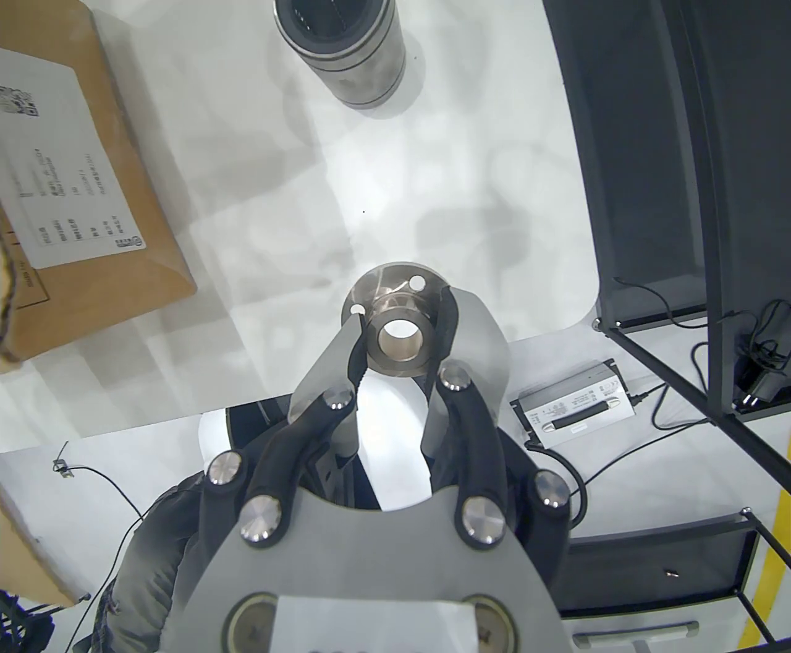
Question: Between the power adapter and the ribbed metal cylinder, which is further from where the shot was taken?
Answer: the power adapter

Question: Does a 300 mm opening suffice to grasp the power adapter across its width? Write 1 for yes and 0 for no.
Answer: 1

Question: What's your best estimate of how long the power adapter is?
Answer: 259 mm

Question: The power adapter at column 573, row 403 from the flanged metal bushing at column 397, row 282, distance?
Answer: 820 mm

